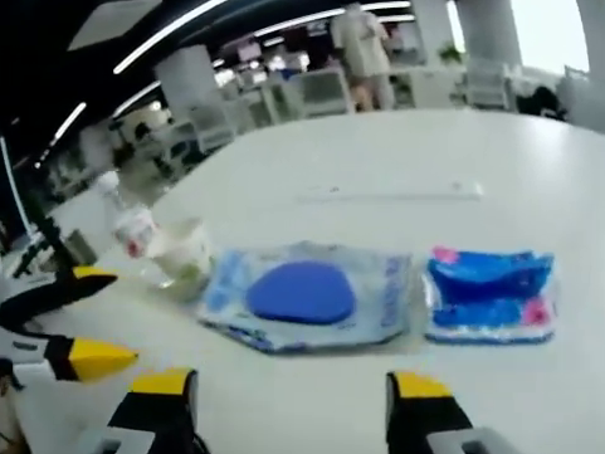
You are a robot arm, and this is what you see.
### Could you check if the spot at pixel (400, 83) is closer to the camera than 600 centimeters?
yes

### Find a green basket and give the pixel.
not visible

### which one is more distant the spot at pixel (355, 133) or the spot at pixel (190, 118)
the spot at pixel (190, 118)

